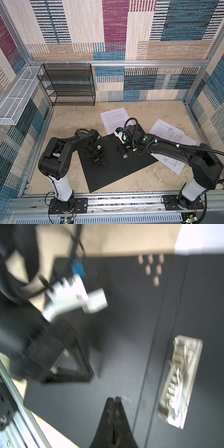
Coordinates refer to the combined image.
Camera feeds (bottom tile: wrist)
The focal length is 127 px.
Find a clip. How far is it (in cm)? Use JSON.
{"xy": [179, 382], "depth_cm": 16.0}
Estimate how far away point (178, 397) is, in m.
0.16
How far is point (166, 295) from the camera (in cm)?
17.1
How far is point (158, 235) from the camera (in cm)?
18.1
